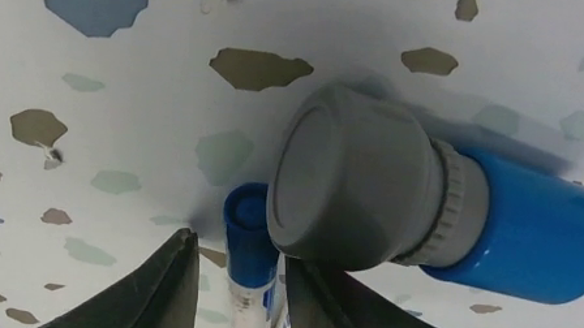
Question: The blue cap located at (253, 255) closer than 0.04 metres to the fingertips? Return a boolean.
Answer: true

